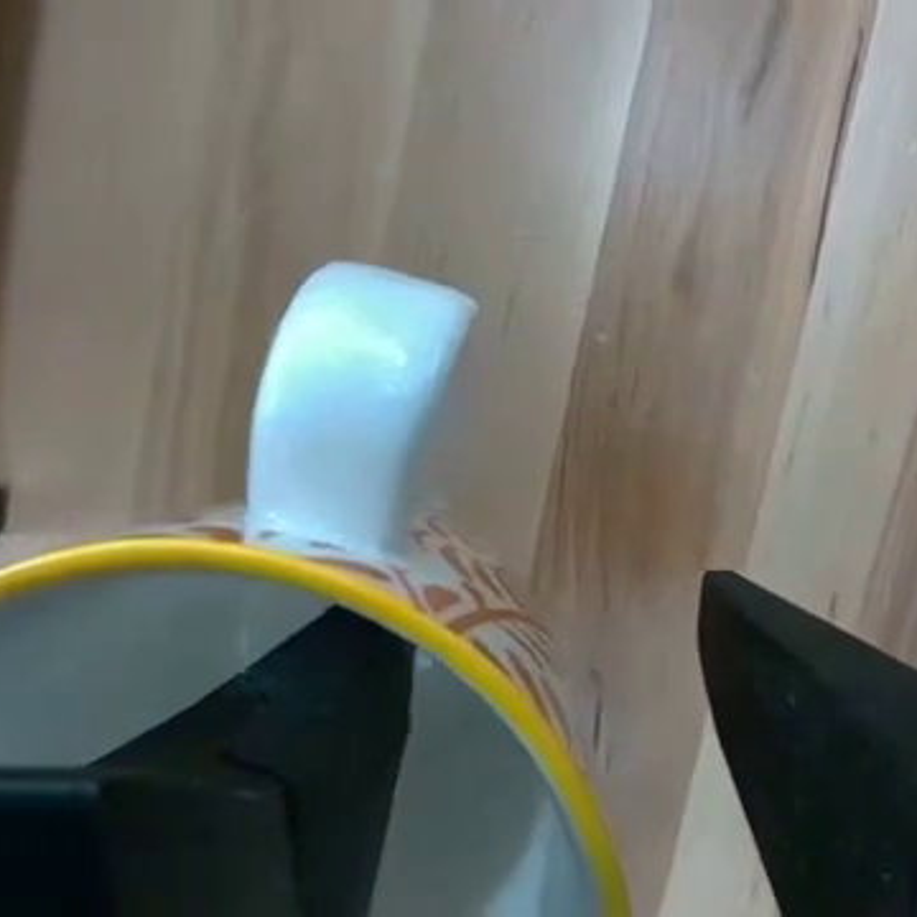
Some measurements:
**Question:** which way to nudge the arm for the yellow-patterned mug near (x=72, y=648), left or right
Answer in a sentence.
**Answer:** The side of the gripper that the yellow-patterned mug near (x=72, y=648) is on is the left.

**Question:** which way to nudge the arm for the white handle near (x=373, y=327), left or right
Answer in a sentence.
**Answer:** The side of the gripper that the white handle near (x=373, y=327) is on is the left.

